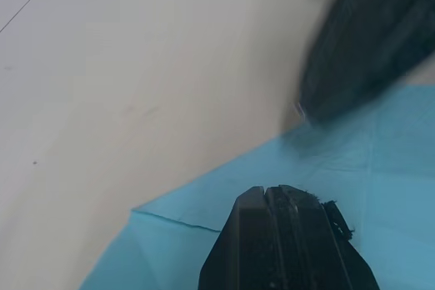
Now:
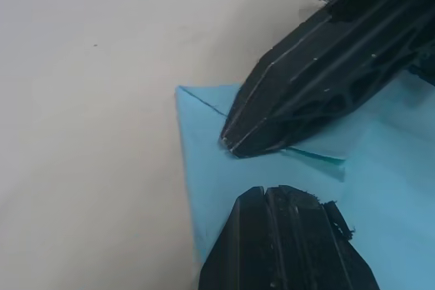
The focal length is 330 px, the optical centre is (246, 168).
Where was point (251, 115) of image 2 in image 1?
moved
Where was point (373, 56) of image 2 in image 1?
moved
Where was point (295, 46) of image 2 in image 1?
moved
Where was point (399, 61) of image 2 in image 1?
moved
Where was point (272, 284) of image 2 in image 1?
on the gripper
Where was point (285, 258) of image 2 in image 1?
on the gripper
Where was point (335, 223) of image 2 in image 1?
on the gripper
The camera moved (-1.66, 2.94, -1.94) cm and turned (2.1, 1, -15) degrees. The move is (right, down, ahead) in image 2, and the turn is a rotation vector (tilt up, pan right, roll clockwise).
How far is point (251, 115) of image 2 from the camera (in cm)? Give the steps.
Match in image 1: it moved, so can't triangulate
Depth by eye ≈ 10.0 cm
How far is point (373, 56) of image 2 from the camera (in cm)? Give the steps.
Match in image 1: it moved, so can't triangulate
Depth by eye ≈ 9.1 cm
